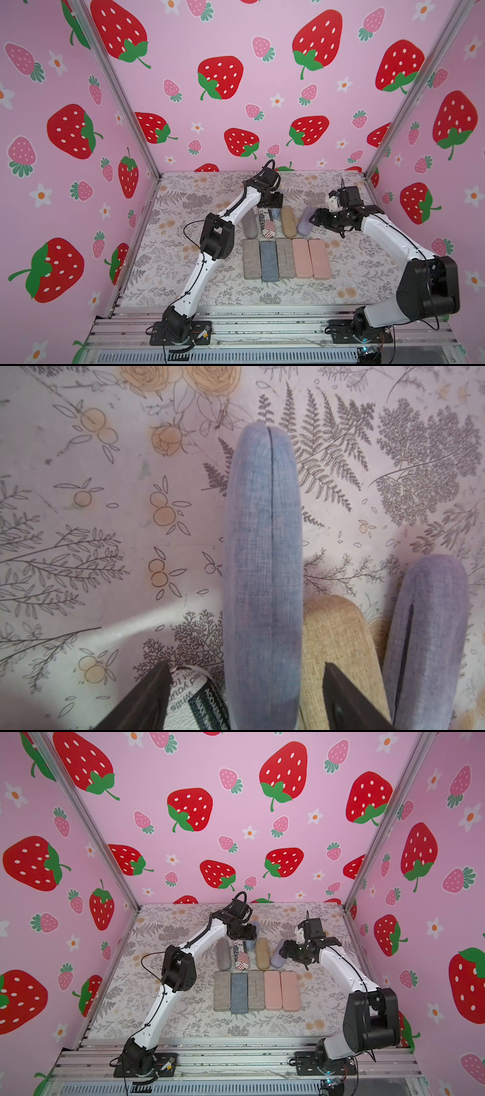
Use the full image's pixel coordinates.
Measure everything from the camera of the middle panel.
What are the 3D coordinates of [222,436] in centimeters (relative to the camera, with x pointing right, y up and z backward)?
(-1.3, 6.9, -13.7)

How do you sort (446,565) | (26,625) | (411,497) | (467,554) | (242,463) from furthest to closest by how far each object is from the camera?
1. (467,554)
2. (411,497)
3. (446,565)
4. (26,625)
5. (242,463)

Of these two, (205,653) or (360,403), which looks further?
(360,403)

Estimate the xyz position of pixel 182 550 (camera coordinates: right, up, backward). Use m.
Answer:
(-0.037, -0.002, -0.131)

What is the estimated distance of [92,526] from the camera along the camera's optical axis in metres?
0.119

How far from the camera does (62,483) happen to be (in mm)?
116

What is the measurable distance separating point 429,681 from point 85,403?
0.278 meters

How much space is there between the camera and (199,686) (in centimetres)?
10.9

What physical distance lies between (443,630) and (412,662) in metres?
0.031

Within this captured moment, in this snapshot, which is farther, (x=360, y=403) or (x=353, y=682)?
(x=360, y=403)

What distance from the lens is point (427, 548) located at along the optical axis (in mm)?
186

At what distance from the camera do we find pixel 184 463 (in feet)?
0.431

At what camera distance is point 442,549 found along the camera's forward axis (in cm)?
19.1

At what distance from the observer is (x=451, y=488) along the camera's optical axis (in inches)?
7.66

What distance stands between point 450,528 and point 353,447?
0.444 ft

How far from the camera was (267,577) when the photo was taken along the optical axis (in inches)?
3.19

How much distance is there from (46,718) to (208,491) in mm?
150
